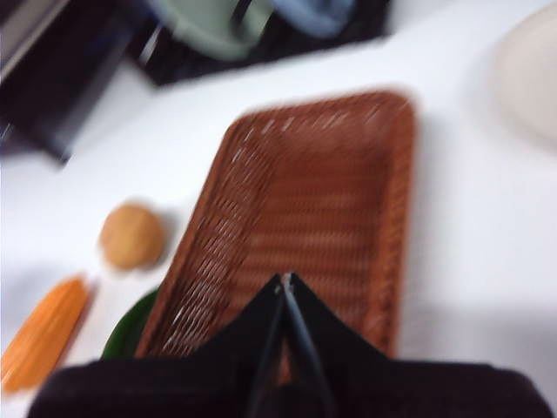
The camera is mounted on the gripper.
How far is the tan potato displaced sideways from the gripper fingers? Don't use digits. left by sixteen centimetres
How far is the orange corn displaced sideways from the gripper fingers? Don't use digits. left by twenty-six centimetres
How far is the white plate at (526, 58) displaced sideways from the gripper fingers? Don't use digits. right by twenty-two centimetres
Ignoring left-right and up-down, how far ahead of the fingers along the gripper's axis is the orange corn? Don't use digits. twenty-two centimetres
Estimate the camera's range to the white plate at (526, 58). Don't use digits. thirty-six centimetres
